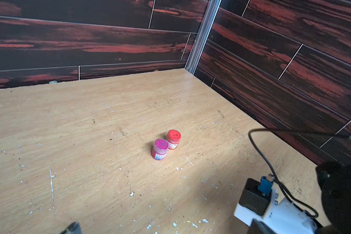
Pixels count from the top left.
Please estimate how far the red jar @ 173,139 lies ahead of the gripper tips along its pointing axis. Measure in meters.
Still 0.29 meters.
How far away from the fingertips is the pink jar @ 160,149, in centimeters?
About 27 centimeters straight-line.
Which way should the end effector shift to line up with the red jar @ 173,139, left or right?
Right, I think.
